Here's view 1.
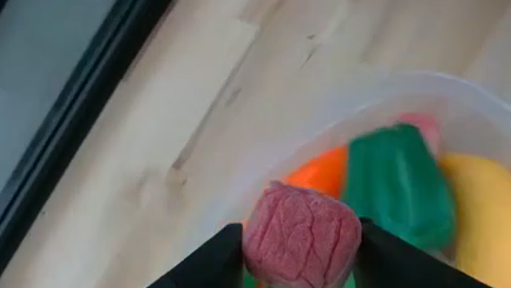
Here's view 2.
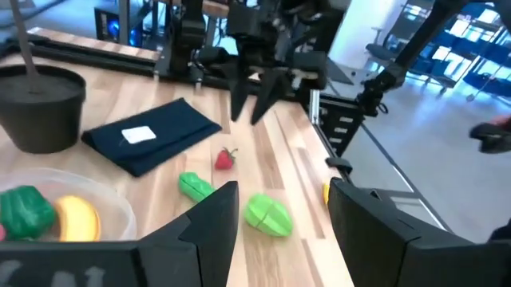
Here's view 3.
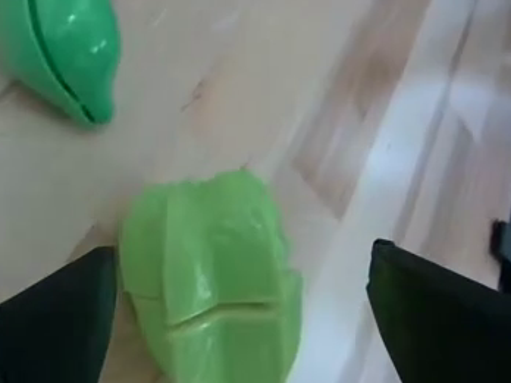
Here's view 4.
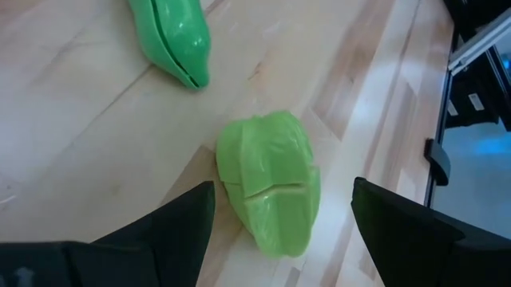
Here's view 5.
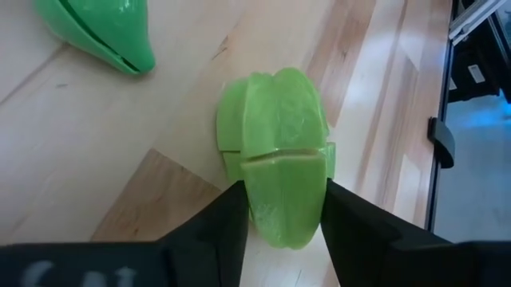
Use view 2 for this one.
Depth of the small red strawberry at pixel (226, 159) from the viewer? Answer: 46.0 cm from the camera.
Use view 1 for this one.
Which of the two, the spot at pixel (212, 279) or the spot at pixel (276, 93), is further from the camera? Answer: Probably the spot at pixel (276, 93).
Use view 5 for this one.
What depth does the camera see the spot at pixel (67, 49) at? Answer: Its depth is about 9.0 cm.
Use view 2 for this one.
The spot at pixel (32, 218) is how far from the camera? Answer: Its depth is about 26.1 cm.
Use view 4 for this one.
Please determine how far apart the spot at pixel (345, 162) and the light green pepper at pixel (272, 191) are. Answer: 11.0 cm
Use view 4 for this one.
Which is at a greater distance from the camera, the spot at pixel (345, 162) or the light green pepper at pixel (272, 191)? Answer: The spot at pixel (345, 162) is deeper.
